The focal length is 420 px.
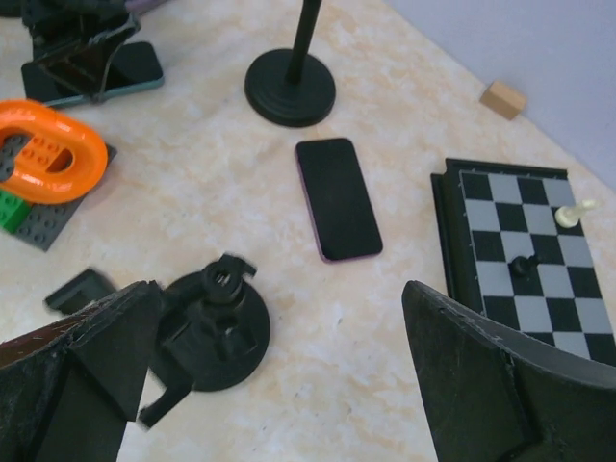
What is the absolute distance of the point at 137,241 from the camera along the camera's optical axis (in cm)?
40.8

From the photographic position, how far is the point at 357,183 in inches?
18.81

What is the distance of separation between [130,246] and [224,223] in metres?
0.096

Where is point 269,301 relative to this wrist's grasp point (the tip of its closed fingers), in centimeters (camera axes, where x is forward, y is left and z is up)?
(26.5, 2.7, -4.9)

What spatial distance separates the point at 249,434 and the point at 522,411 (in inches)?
13.28

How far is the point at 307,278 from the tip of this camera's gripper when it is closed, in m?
0.284

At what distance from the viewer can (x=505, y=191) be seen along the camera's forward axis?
48.1 centimetres

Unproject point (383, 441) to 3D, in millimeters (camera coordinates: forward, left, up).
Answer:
(387, -70, -195)

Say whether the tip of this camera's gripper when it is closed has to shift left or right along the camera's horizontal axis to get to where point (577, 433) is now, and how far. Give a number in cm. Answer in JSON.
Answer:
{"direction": "right", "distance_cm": 5.0}

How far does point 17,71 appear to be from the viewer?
44.9cm

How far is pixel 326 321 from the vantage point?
418 mm

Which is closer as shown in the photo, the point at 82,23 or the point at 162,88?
the point at 82,23

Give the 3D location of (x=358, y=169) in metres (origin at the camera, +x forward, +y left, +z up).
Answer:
(0.484, -0.058, 0.070)

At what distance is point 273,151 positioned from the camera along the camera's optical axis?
1.574 ft

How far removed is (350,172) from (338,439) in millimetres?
277

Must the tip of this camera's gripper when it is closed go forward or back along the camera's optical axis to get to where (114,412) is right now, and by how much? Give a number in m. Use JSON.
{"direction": "back", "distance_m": 0.040}

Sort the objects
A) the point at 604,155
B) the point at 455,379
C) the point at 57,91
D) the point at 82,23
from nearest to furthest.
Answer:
the point at 455,379, the point at 82,23, the point at 57,91, the point at 604,155

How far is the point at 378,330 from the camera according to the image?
0.426 metres

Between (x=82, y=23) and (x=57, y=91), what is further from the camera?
(x=57, y=91)

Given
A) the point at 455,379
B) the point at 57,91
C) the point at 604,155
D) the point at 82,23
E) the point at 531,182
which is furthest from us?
the point at 604,155

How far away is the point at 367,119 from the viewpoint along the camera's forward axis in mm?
526

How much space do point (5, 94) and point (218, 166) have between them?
245 mm

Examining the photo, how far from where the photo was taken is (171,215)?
0.425 m

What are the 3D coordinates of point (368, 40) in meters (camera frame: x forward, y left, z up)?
(0.580, -0.083, 0.263)

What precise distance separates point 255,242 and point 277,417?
17.0 cm

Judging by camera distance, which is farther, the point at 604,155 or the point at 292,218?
the point at 604,155

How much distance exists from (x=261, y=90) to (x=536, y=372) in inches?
18.43
